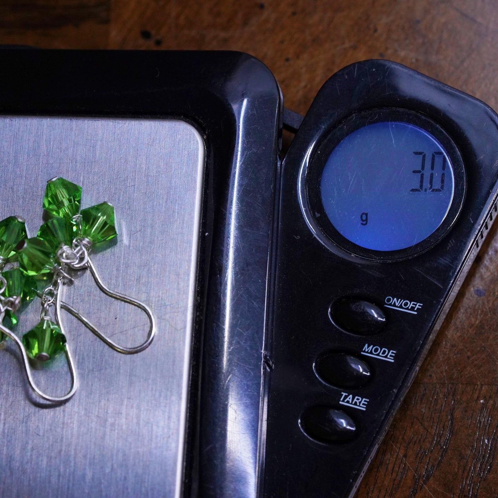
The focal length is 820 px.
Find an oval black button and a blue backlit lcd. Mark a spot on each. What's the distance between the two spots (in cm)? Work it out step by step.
Oval black button: at (327, 425), depth ≈ 12.2 cm
Blue backlit lcd: at (387, 186), depth ≈ 12.9 cm
Difference in the image plane ≈ 3.8 cm
Depth difference = 12.9 - 12.2 = 0.7 cm
Distance = √(difference in the image plane² + depth difference²) = √(3.8² + 0.7²) = 3.9 cm
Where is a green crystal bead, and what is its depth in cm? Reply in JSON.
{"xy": [44, 341], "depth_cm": 12.1}
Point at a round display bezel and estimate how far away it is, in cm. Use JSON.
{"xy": [340, 136], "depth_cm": 13.2}
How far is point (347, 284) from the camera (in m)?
0.13
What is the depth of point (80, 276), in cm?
12.6
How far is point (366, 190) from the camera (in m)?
0.13
